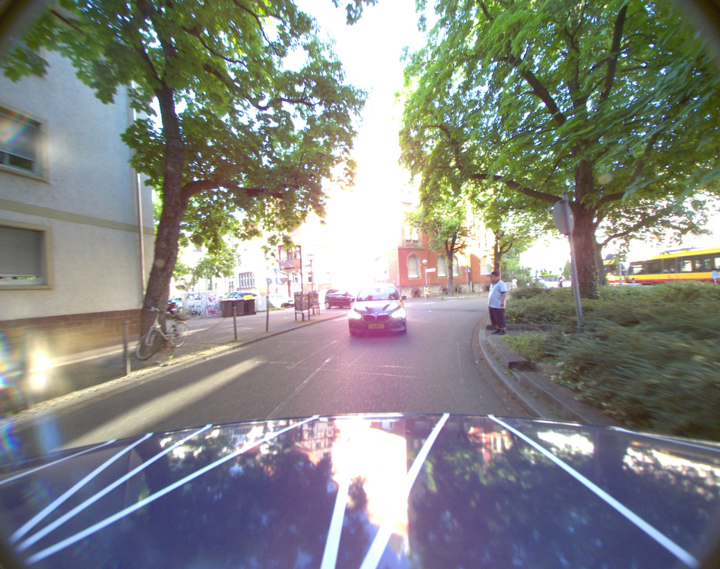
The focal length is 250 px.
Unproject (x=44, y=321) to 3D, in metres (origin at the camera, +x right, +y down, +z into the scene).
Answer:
(-8.81, 0.95, 7.02)

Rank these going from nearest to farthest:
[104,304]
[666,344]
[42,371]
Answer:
[666,344], [42,371], [104,304]

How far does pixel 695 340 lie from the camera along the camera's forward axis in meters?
2.73

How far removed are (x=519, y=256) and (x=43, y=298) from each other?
60.4m

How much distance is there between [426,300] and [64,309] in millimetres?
21505

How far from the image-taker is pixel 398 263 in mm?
25649

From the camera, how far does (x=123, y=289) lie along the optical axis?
348 inches

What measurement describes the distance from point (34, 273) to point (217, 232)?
5.04 m

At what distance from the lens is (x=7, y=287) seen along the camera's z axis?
6559mm

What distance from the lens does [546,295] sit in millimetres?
11567

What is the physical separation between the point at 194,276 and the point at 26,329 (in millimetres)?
9661

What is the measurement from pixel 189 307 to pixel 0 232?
8982 mm

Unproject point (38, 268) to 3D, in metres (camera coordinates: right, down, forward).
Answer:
(-8.98, -0.53, 7.03)

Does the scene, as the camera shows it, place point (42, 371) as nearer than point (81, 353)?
Yes

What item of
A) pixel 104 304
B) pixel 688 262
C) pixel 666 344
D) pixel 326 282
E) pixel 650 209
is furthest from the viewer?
pixel 326 282

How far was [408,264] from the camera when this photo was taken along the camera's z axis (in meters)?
26.5

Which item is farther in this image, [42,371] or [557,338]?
[42,371]

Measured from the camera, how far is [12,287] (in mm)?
6633

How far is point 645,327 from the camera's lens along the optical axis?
3.38m

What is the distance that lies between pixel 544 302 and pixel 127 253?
14.9 metres

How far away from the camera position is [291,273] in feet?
137

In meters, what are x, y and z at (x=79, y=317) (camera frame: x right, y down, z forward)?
(-8.61, 0.93, 7.72)

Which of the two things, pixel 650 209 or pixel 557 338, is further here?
pixel 650 209
